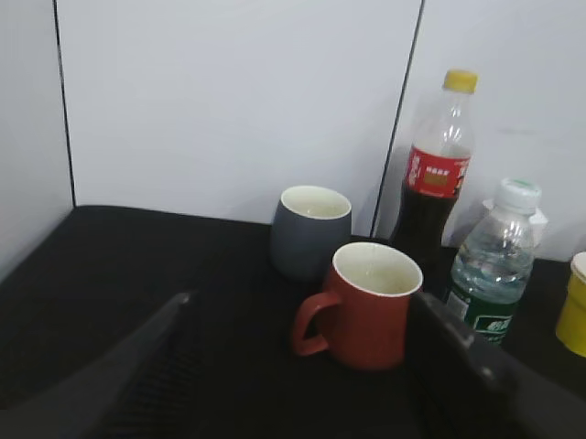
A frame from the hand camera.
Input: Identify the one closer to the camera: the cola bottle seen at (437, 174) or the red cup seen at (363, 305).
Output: red cup
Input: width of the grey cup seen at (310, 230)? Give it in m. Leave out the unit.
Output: 0.085
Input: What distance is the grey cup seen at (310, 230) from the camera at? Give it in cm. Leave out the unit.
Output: 46.3
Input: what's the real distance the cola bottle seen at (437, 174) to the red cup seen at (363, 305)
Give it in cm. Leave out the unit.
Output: 18.1
